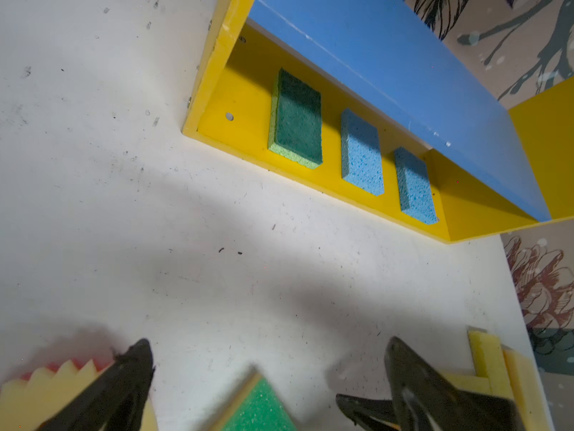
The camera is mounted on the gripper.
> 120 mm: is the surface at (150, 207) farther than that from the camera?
yes
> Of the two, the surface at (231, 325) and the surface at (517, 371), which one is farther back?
surface at (517, 371)
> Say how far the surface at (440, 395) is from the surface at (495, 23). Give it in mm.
695
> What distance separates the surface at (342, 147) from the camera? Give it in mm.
371
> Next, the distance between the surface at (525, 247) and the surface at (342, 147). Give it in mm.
657
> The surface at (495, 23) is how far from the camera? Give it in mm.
505
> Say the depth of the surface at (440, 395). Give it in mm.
71
